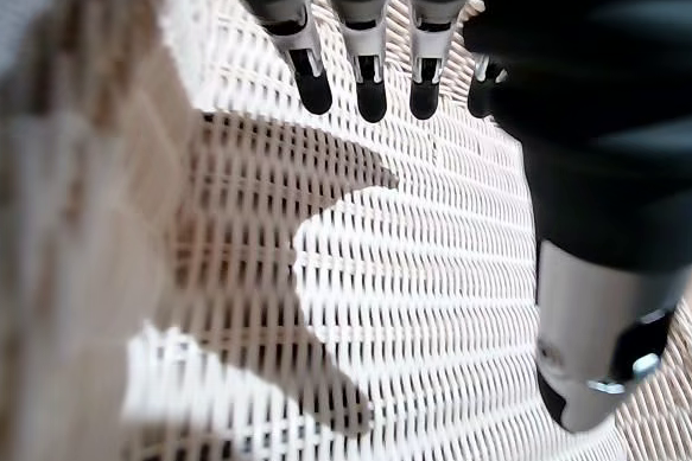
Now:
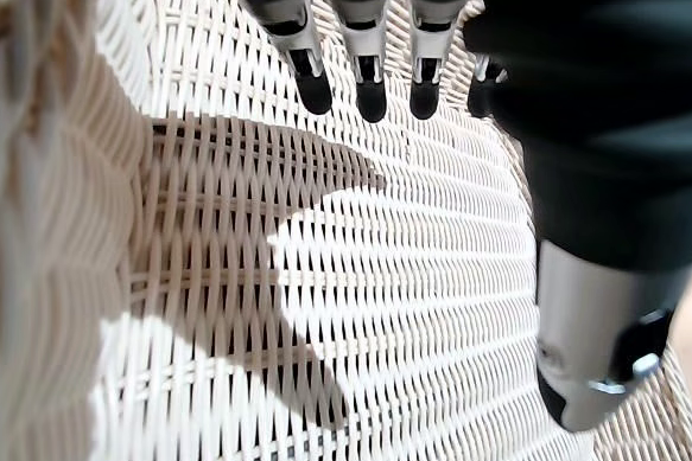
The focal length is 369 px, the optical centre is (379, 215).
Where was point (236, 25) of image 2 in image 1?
hidden
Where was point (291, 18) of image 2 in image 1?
on the gripper
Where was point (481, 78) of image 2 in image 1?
on the gripper
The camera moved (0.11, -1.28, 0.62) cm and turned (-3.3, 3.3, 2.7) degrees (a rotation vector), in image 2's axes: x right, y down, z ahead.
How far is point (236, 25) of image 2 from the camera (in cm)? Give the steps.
In image 1: hidden, so can't triangulate
Estimated depth ≈ 17.8 cm
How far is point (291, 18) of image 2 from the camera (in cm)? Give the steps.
In image 1: it moves with the camera, so can't triangulate
Estimated depth ≈ 10.4 cm
